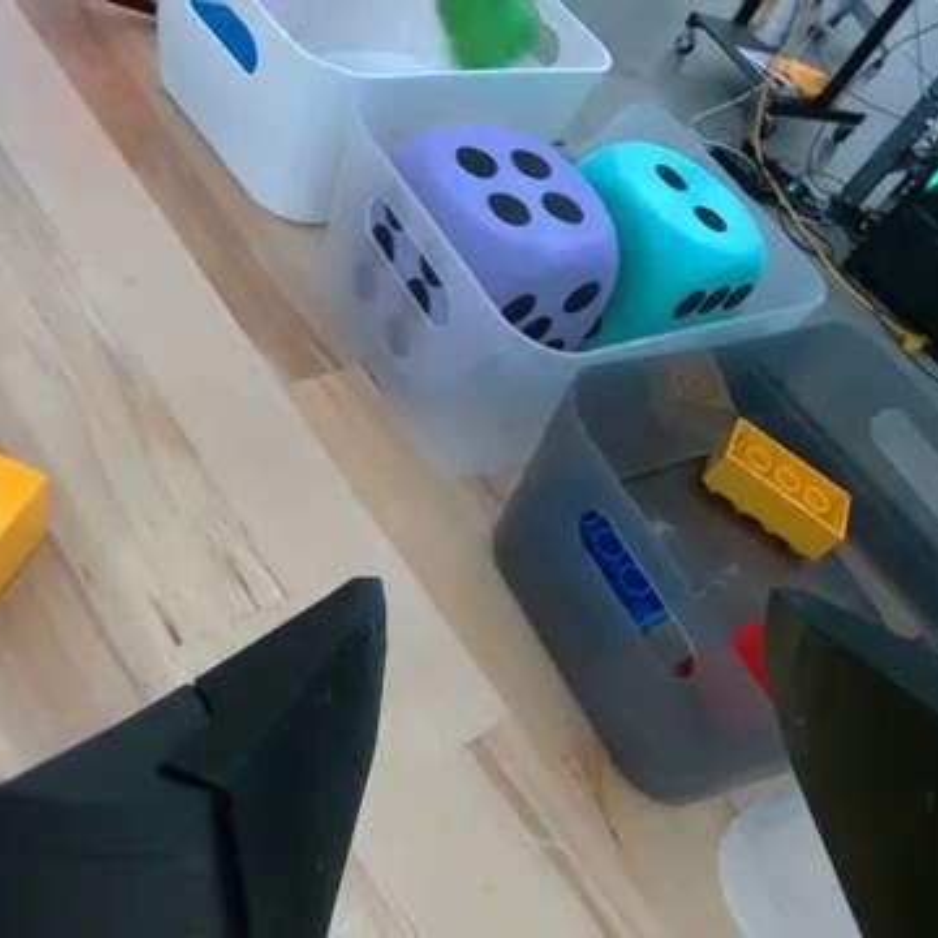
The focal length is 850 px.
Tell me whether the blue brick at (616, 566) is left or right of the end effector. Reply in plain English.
Looks like right.

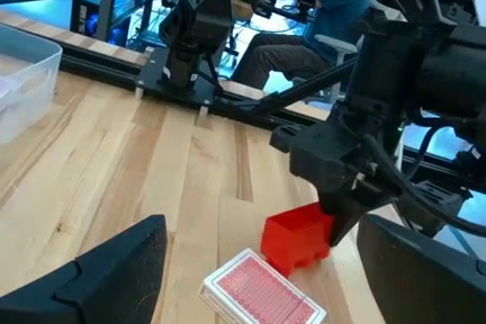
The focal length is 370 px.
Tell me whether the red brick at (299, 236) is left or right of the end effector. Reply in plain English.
Looks like right.

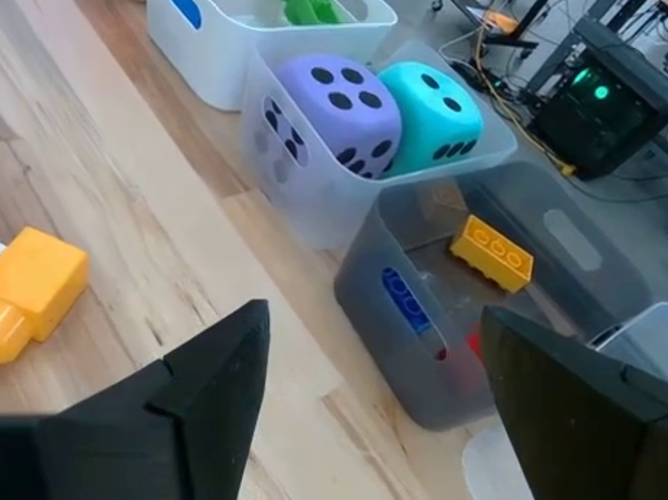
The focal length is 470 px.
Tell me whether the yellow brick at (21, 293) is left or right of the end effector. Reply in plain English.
Looks like left.

